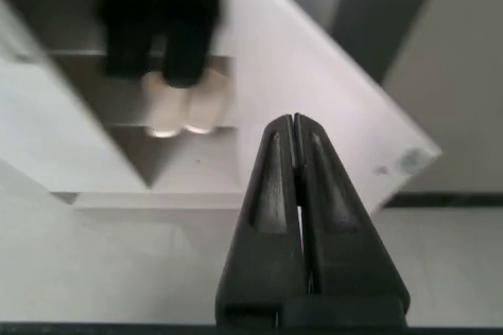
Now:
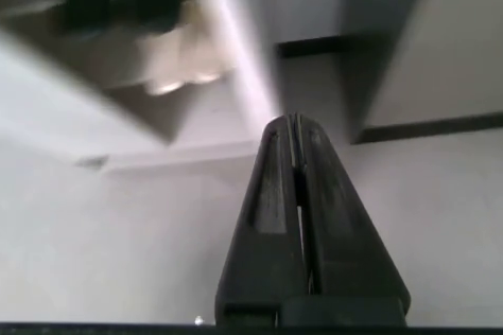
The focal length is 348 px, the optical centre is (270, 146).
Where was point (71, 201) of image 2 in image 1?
[32, 237]
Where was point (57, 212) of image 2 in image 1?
[14, 246]
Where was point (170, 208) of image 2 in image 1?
[135, 253]
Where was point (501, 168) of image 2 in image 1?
[441, 244]
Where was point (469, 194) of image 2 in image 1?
[414, 265]
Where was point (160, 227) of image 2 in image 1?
[122, 271]
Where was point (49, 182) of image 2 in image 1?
[12, 215]
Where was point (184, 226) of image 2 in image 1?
[146, 272]
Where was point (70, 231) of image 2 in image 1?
[24, 267]
